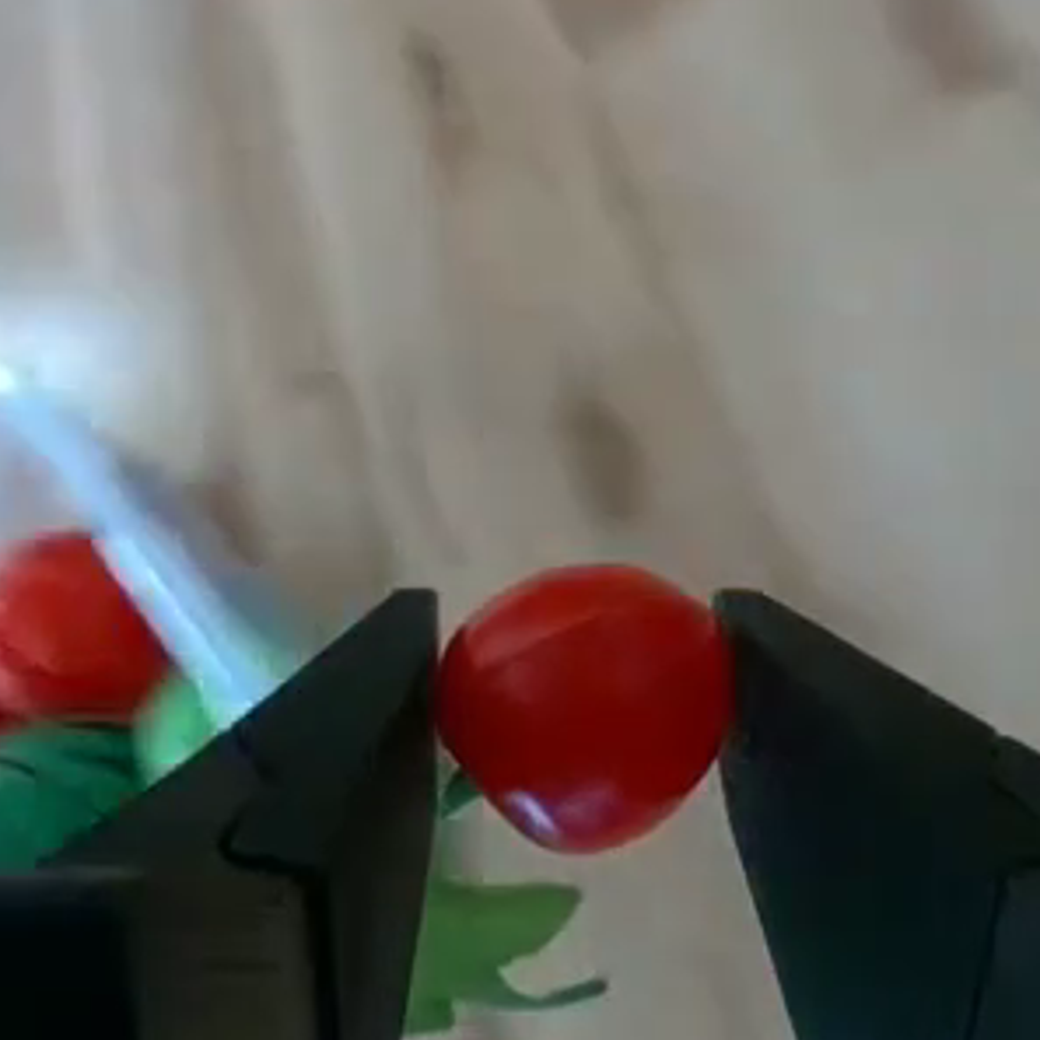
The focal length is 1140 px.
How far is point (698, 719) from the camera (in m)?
0.093
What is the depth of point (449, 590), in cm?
28.4
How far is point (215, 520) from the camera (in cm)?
33.6
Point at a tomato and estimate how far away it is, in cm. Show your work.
Position in the image: (590, 663)
Edge pixels: (489, 795), (689, 595)
Apparent size = sqrt((689 - 489)^2 + (795 - 595)^2) = 283 px
Physical size ≈ 2.4 cm
Depth = focal length * physical size / apparent size = 1140 * 2.4 / 283 = 9.7 cm
